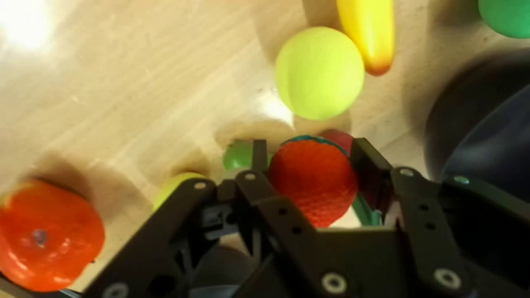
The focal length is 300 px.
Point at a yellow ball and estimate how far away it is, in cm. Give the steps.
Position in the image: (319, 60)
Edge pixels: (319, 27), (319, 119)
Size in pixels = 119 - 27 = 92 px
Actual size ~ 6.0 cm
Distance from the camera = focal length * actual size / size in pixels = 300 * 6.0 / 92 = 19.6 cm
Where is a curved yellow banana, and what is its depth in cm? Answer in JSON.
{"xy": [367, 15], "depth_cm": 18.6}
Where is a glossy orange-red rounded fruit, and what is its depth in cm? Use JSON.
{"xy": [52, 233], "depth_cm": 22.7}
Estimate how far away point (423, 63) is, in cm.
25.3
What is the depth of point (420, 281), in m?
0.07
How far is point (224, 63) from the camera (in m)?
0.22
